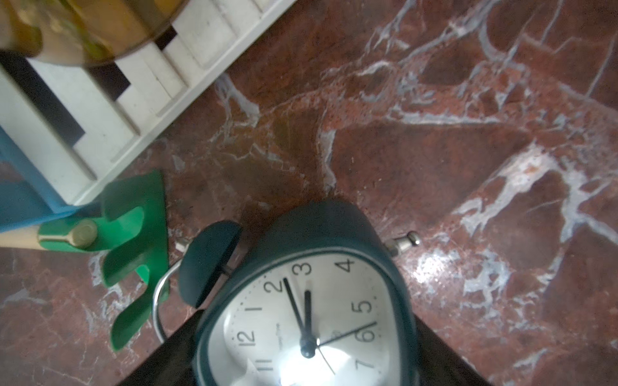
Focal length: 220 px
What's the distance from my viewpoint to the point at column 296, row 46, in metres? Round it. Looks like 0.11 metres.
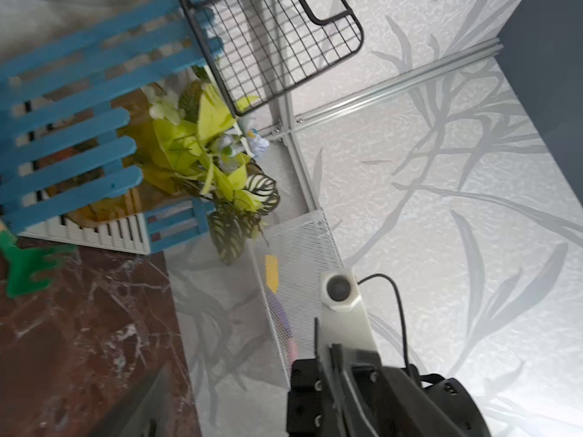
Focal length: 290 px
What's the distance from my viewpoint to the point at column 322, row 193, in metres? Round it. Looks like 0.76 metres.
